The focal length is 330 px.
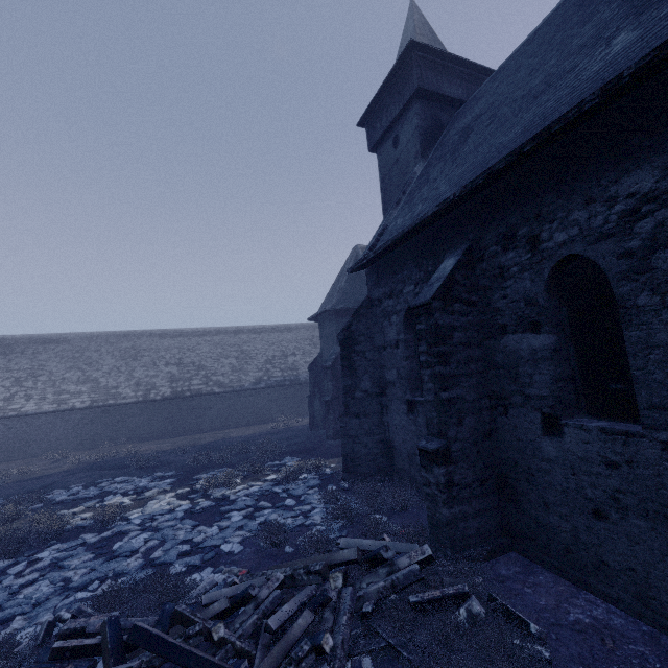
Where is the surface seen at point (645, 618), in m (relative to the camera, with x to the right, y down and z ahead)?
(4.29, 3.91, 4.59)

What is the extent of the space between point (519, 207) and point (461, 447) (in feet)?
15.1

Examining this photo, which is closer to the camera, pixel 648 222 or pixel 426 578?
pixel 648 222

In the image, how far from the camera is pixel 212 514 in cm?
981

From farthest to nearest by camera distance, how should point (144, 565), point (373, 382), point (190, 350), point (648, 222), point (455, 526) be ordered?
point (190, 350), point (373, 382), point (144, 565), point (455, 526), point (648, 222)

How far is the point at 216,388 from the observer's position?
26859 millimetres

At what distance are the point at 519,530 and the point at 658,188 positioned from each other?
19.8ft

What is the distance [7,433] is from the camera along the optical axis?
21.8 meters

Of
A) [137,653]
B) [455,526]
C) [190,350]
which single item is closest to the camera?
[137,653]

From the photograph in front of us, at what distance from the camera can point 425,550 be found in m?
5.78

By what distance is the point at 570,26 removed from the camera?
7430 mm

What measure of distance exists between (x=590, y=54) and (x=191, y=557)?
40.6ft

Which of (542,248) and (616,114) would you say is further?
(542,248)

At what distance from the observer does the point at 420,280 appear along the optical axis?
8.88 m

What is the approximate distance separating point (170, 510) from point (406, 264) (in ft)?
33.8

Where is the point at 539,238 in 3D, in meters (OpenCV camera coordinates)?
(3.54, -1.65, 5.76)

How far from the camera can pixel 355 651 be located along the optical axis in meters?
4.40

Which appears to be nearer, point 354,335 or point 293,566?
point 293,566

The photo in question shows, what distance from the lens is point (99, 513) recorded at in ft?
32.5

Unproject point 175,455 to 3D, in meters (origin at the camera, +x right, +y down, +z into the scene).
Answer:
(-8.62, 6.63, 18.20)

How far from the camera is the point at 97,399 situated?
24047 mm

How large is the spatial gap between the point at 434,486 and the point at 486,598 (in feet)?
5.73

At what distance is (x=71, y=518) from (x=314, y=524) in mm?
8105
